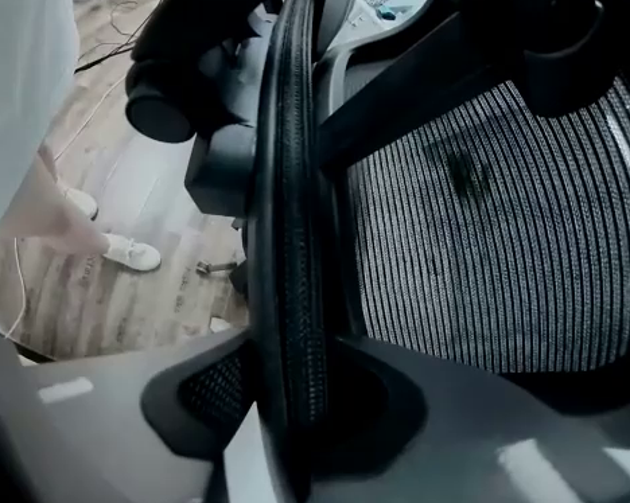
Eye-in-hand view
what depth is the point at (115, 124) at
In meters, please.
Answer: roughly 0.60 m
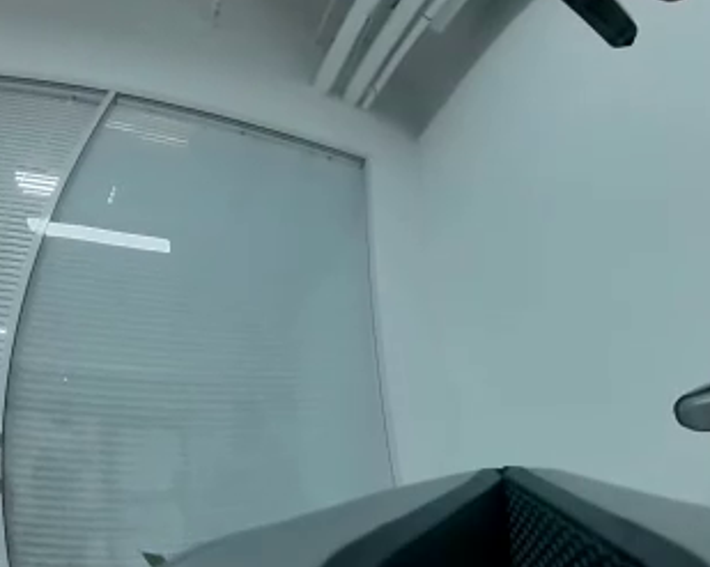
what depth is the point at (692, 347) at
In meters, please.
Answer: roughly 0.48 m
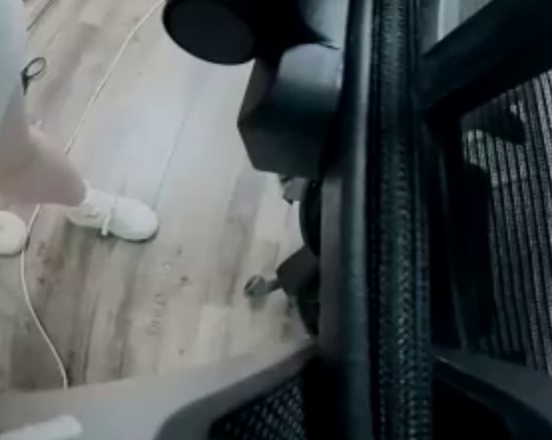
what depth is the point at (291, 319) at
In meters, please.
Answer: roughly 1.04 m
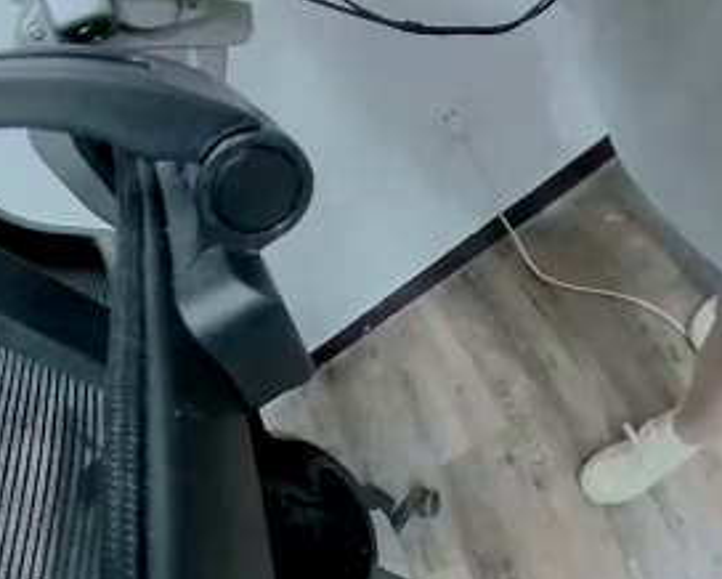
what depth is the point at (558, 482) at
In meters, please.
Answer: roughly 0.83 m
